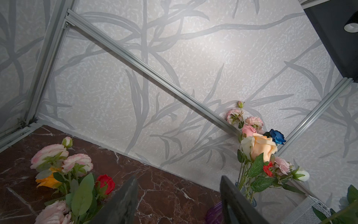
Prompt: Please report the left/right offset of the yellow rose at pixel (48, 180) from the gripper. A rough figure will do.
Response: 13 in to the left

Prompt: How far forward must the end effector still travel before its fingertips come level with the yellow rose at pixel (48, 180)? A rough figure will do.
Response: Around 6 in

